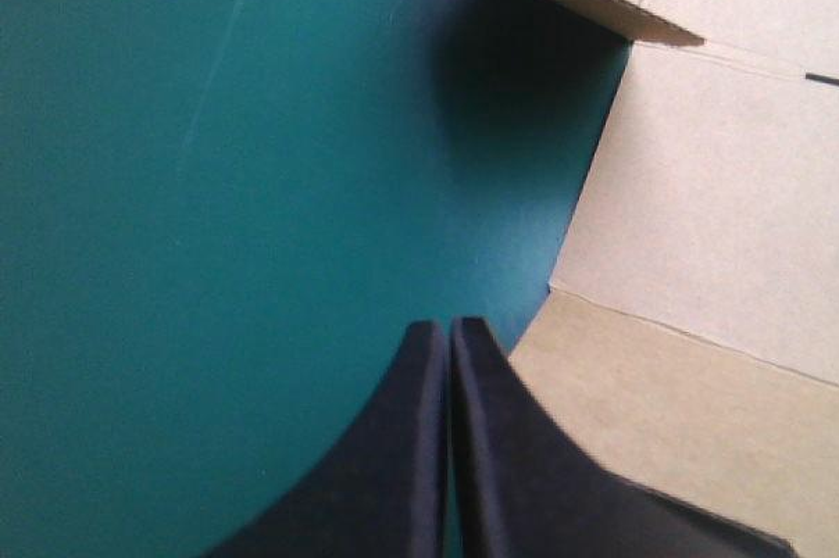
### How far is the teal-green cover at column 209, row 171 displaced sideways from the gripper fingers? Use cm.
left: 8.6 cm

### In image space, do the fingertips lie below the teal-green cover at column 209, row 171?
yes

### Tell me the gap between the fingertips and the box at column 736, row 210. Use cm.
~13.8 cm

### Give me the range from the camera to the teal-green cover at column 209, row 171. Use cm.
~25.8 cm

